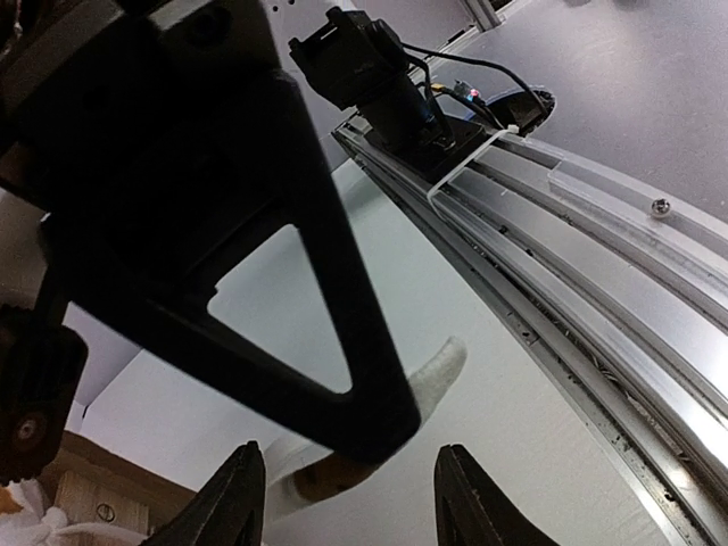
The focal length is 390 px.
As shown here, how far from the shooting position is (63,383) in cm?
8.2

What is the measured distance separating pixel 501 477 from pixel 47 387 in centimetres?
17.2

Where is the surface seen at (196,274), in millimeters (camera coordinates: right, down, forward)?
(-37, 2, 86)

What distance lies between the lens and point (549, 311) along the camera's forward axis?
0.18 metres

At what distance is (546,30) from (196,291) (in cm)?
51.0

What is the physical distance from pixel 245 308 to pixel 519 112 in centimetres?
34.5

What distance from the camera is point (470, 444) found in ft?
0.55

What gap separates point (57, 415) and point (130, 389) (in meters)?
0.53

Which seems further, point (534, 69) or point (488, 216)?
point (534, 69)

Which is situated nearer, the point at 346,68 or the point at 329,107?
the point at 346,68

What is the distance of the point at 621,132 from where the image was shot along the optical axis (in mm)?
208

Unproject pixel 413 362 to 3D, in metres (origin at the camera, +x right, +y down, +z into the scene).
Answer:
(0.036, 0.056, 0.224)

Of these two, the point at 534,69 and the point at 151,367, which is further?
the point at 151,367

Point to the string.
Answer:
(441, 366)

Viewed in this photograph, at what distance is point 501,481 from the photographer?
0.14 m

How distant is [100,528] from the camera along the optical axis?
0.13 m

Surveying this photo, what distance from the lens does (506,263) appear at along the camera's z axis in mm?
217

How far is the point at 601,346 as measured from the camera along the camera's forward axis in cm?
14.6
